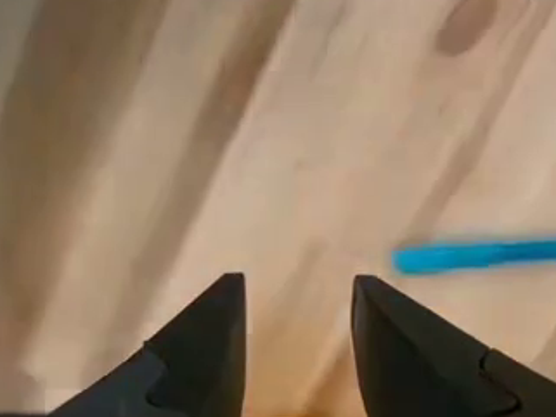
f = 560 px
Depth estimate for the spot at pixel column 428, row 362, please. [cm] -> Approx. 7 cm
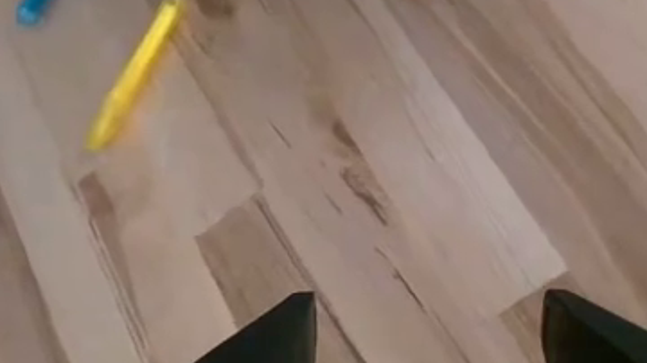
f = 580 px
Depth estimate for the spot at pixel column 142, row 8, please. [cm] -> Approx. 32 cm
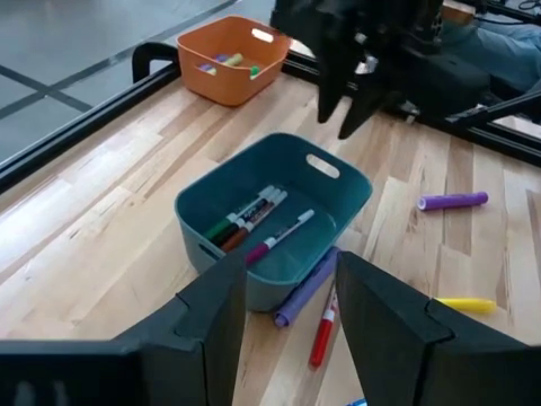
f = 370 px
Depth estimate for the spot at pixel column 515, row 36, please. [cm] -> Approx. 173 cm
